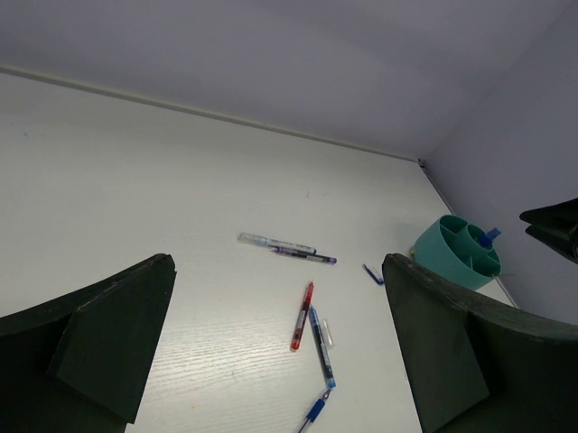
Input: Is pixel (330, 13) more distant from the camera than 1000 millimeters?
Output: no
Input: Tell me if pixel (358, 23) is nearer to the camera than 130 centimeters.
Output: yes
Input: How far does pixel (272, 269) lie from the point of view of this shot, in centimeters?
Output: Its depth is about 54.2 centimeters.
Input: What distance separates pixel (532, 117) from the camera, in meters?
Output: Estimated at 0.830 meters.
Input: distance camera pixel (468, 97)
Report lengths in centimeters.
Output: Approximately 92.8 centimeters.
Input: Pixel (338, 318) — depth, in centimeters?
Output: Pixel (338, 318) sits about 53.8 centimeters away.
